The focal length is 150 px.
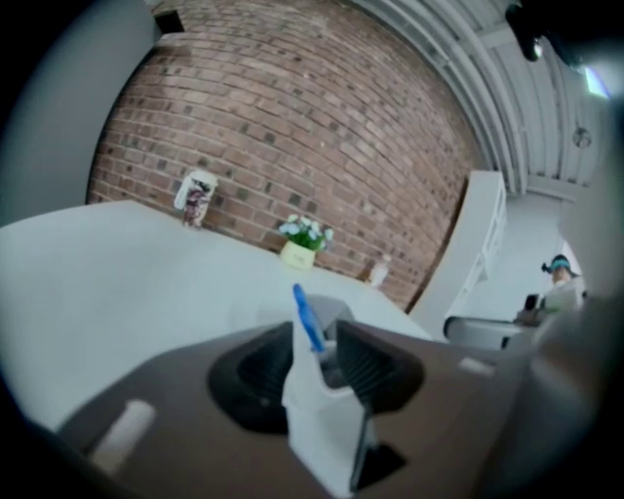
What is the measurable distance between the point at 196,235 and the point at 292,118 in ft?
1.734

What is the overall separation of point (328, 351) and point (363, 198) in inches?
24.45

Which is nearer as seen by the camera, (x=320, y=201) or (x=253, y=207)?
(x=253, y=207)

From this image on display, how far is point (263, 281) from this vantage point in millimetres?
346

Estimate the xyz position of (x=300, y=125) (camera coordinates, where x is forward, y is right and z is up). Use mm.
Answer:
(452, -45, 466)

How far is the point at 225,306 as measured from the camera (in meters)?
0.216

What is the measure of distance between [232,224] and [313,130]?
47.4cm

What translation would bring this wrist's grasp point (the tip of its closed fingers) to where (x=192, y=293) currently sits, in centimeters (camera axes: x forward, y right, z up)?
(8.8, -20.7, -2.0)

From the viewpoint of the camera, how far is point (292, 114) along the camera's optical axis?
1.410ft

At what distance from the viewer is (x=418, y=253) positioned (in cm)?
85.6

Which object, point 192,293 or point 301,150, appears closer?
point 192,293

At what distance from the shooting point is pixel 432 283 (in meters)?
0.885

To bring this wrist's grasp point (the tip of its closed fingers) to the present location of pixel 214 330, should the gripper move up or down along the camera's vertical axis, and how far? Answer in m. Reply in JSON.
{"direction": "down", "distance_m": 0.059}

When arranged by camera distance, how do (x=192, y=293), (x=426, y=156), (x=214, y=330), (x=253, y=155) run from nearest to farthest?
(x=214, y=330), (x=192, y=293), (x=253, y=155), (x=426, y=156)

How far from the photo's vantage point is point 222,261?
33.3 centimetres

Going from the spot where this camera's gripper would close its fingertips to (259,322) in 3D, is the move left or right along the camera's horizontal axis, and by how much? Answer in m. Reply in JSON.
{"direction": "left", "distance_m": 0.096}

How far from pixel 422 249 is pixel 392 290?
1.150 feet

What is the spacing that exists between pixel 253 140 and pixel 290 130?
0.450 ft

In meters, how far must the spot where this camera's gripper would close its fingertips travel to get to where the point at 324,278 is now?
0.443

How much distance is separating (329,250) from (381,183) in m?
0.405

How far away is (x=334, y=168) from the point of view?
54.2 cm

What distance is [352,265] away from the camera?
718 mm

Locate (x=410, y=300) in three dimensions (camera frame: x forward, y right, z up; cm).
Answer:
(101.3, 78.3, -40.9)

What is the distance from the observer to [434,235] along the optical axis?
0.857 metres

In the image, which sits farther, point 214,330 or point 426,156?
point 426,156

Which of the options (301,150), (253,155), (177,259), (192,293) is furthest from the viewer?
(301,150)

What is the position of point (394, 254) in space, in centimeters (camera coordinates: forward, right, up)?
(78.5, 47.0, -3.0)
